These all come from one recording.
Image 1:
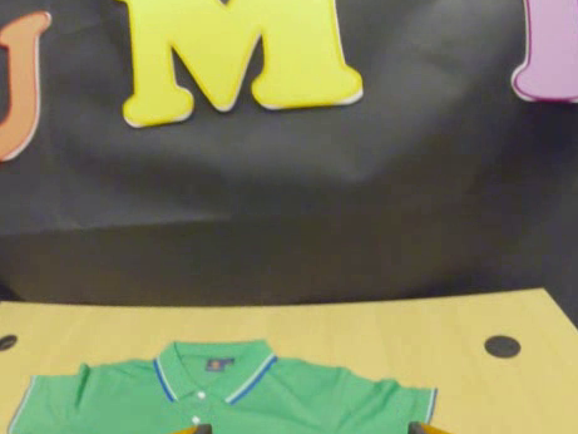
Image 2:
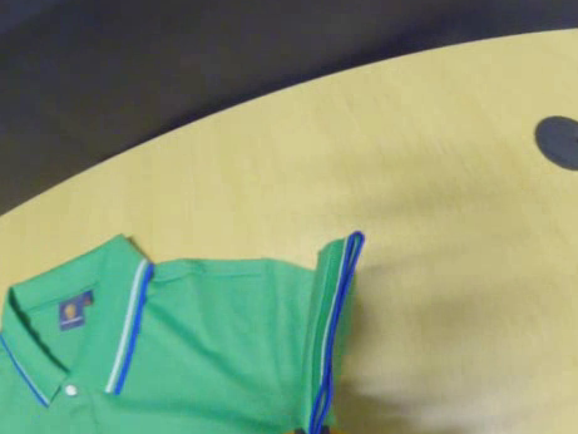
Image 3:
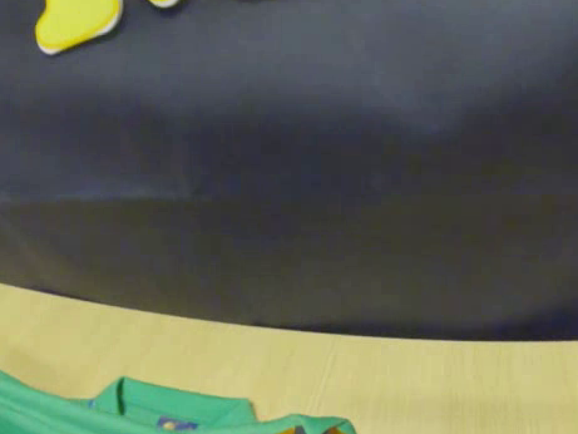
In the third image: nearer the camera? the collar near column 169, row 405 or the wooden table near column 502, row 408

The wooden table

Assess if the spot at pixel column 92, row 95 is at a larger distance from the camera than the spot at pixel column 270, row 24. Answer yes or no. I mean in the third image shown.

Yes

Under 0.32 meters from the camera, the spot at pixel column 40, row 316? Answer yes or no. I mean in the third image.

No

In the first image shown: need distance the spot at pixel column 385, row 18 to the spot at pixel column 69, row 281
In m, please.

0.74 meters

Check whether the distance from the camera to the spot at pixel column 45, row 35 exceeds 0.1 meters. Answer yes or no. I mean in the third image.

Yes

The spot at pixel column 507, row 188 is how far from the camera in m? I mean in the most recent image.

0.26 meters

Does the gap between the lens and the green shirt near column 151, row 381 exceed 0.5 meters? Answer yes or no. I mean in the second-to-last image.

No

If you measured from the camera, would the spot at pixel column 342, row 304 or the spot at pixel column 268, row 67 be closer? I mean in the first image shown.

The spot at pixel column 268, row 67

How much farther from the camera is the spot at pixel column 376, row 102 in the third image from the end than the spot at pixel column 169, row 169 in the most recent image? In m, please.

0.20 meters

